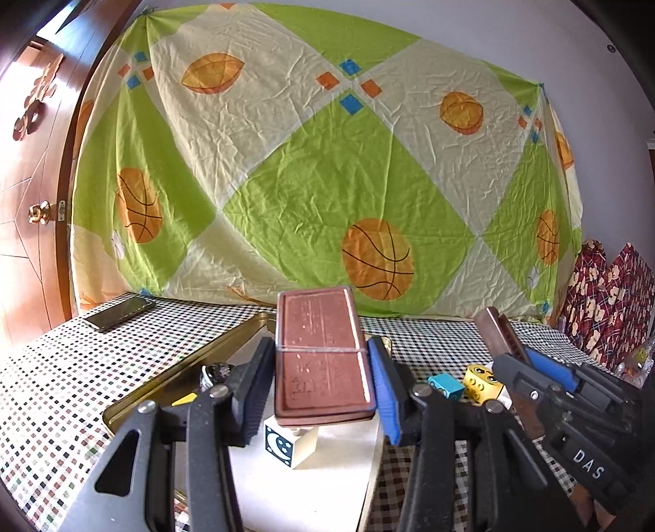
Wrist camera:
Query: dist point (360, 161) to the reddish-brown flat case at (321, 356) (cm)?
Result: 42.0 cm
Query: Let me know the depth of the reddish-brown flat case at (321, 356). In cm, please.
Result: 10.9 cm
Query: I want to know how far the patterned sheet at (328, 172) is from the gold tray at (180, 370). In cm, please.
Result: 39.4 cm
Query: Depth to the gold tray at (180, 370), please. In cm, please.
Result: 21.1 cm
